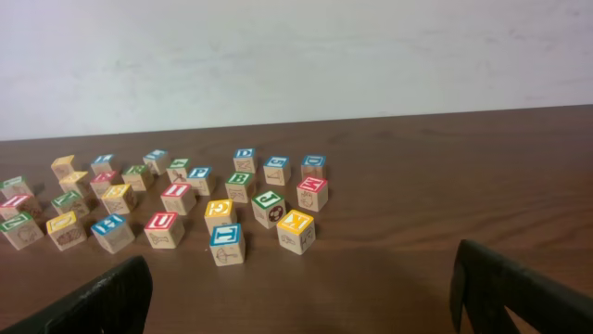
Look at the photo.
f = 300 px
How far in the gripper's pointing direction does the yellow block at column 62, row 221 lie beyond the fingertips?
About 22.9 centimeters along the axis.
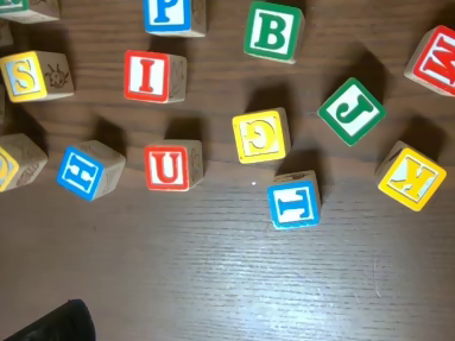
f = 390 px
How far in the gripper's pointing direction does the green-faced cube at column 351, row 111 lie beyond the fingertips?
About 15.4 centimeters along the axis.
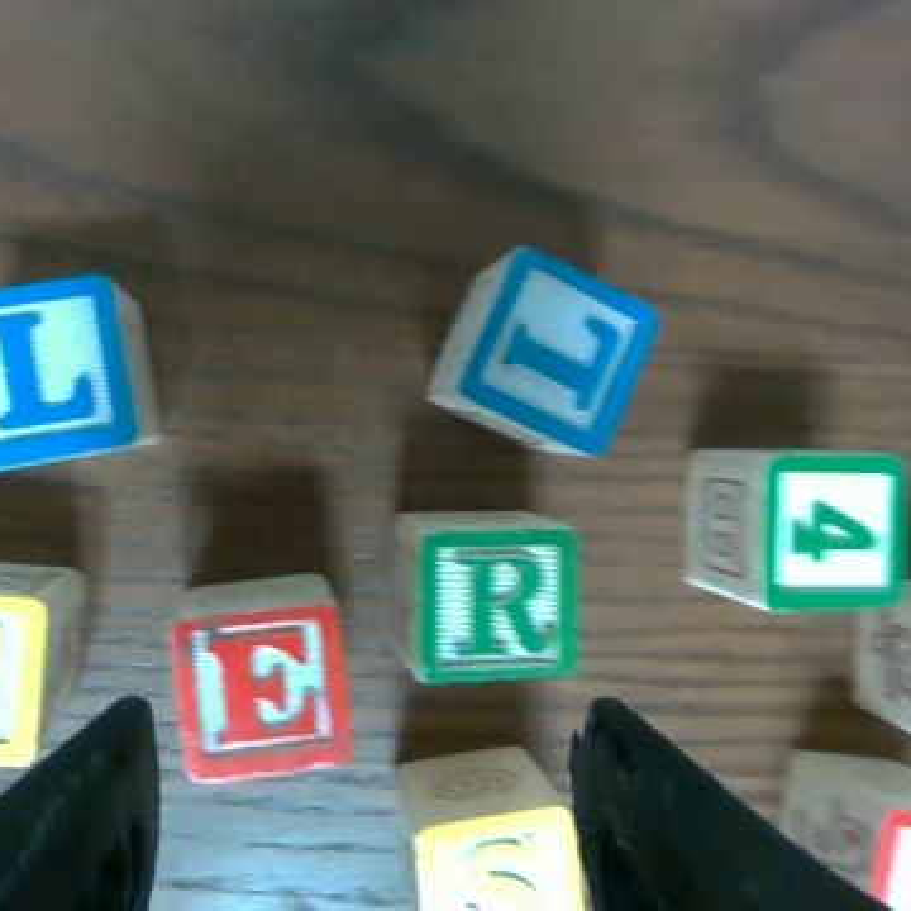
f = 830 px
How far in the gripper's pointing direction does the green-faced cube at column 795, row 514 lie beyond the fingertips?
About 6.5 centimeters along the axis.
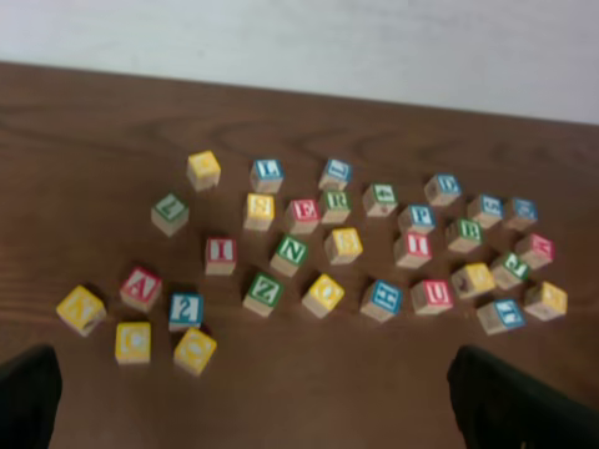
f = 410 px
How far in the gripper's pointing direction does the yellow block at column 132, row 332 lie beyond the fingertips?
About 21.7 centimeters along the axis.
